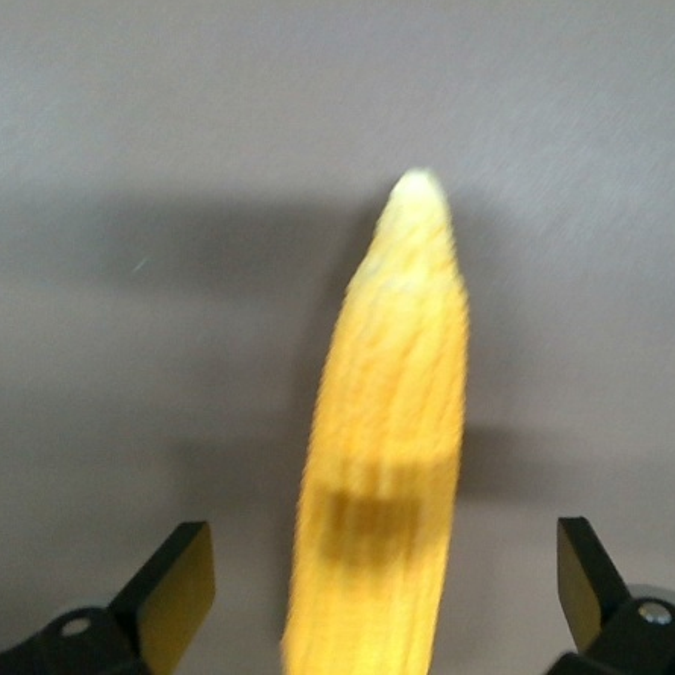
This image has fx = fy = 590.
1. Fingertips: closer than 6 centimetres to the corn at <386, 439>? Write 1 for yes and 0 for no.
1
